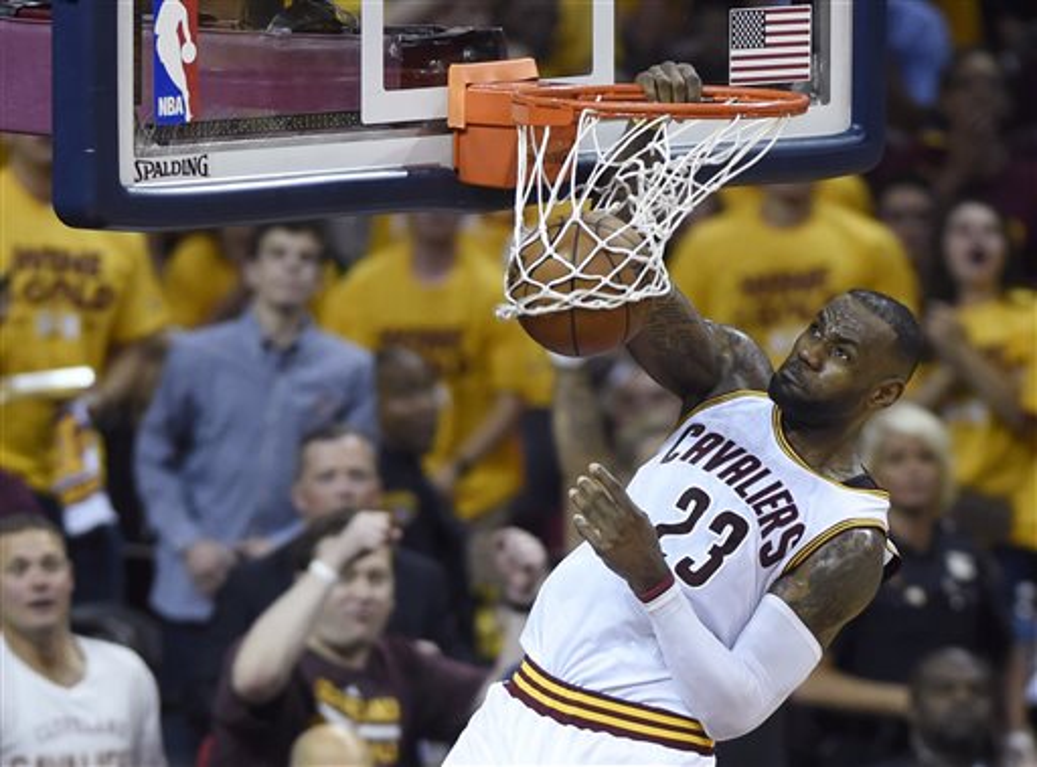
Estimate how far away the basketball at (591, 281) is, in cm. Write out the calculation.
Endpoints: (508, 300), (649, 300)
Real size: about 31.0 cm
Apparent size = 649 - 508 = 141 px
Focal length: about 5540 px
Depth = focal length * real size / apparent size = 5540 * 31.0 / 141 = 1218.0 cm
